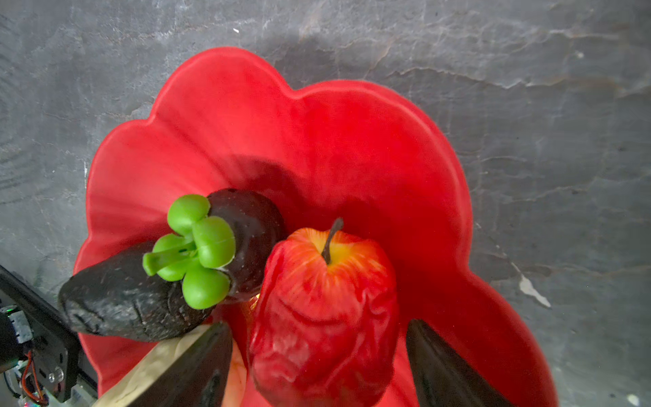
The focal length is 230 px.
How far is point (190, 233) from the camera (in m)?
0.104
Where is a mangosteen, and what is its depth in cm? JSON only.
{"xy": [253, 229], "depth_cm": 11.2}
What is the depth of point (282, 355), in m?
0.078
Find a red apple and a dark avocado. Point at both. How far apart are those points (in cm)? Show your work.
Red apple: pixel (327, 282), depth: about 8.4 cm
Dark avocado: pixel (116, 303), depth: about 12.2 cm
Gap in the image plane: about 11.4 cm
Depth gap = 12.2 - 8.4 = 3.8 cm
Straight-line distance = sqrt(gap in the image plane^2 + depth gap^2) = sqrt(11.4^2 + 3.8^2) = 12.0 cm
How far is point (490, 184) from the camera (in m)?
0.113
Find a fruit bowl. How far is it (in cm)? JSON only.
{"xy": [317, 123], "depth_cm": 10.1}
